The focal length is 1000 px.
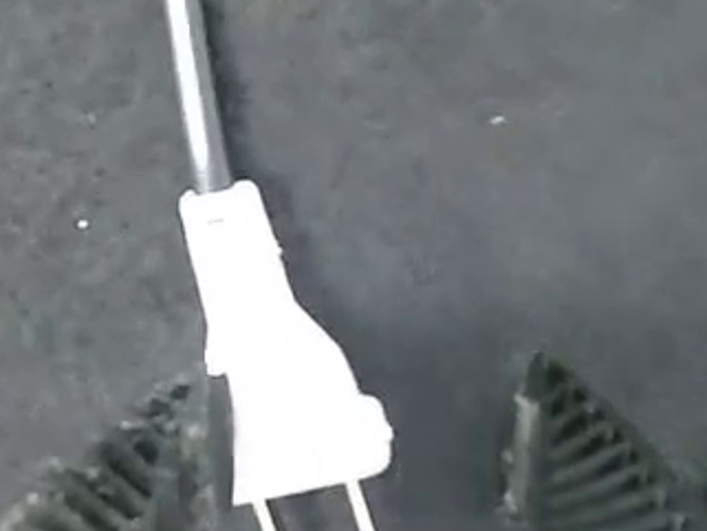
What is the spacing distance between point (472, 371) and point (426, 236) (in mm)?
20

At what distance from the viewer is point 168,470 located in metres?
0.108

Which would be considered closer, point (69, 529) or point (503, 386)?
point (69, 529)

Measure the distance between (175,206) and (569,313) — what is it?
5.3 centimetres

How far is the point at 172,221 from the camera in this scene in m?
0.125

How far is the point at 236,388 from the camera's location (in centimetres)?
12.0

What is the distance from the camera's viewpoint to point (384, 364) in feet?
0.437

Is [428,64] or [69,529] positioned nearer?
[69,529]

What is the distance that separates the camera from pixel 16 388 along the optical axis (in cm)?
13.2

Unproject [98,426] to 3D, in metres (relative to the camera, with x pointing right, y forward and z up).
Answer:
(-0.035, 0.134, -0.022)

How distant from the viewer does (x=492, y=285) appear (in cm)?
13.0

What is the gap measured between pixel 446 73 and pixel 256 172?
26 mm

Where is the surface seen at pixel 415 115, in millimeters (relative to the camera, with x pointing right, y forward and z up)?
(7, 122, 18)

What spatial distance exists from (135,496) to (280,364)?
0.023 meters

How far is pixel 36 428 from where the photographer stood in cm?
13.4

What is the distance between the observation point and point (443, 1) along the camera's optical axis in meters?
0.117
